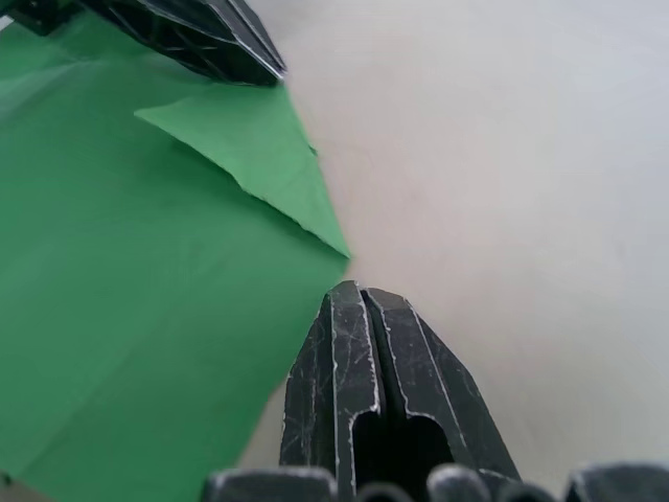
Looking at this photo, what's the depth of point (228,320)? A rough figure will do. About 10 centimetres from the camera.
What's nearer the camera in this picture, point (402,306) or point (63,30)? Point (402,306) is the nearer one.
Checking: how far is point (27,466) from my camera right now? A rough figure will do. Somewhere near 8 centimetres.
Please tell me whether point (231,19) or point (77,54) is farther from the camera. The more distant is point (77,54).
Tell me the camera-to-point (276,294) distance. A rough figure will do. 10 centimetres or so.
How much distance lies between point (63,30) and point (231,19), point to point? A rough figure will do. That's roughly 9 centimetres.
